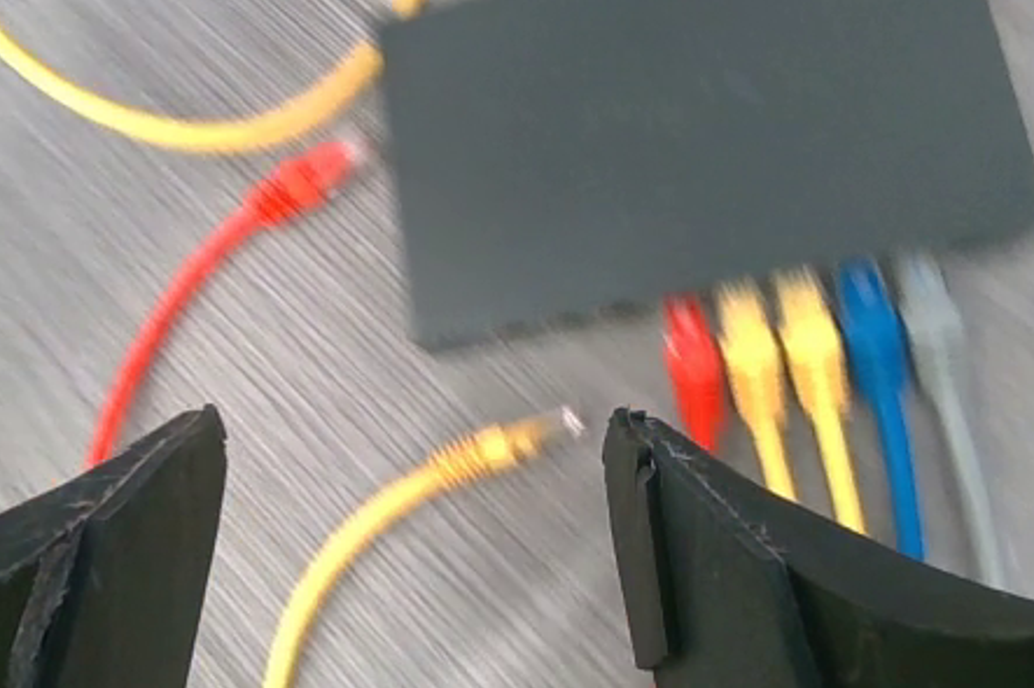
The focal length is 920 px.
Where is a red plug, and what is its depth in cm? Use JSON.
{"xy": [302, 183], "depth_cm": 27.9}
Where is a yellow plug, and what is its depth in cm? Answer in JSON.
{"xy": [748, 346], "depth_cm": 23.1}
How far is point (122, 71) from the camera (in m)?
0.317
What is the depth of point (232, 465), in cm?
28.2
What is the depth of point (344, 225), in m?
0.285
